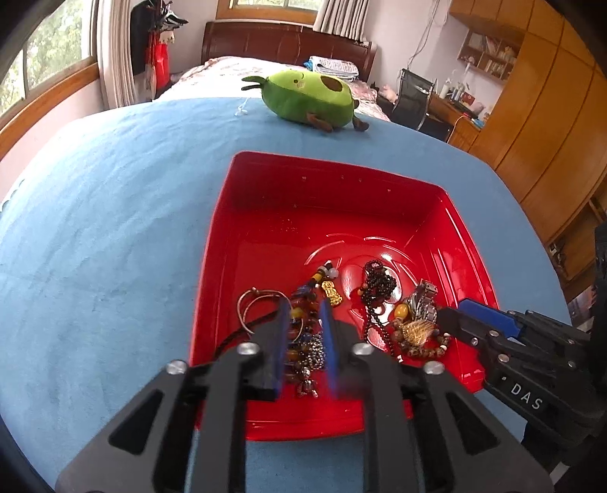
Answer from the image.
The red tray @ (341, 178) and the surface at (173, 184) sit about 8 inches from each other.
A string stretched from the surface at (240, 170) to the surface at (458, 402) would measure 9 inches.
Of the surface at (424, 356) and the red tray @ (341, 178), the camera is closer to the surface at (424, 356).
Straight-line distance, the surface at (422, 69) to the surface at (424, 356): 123 inches.
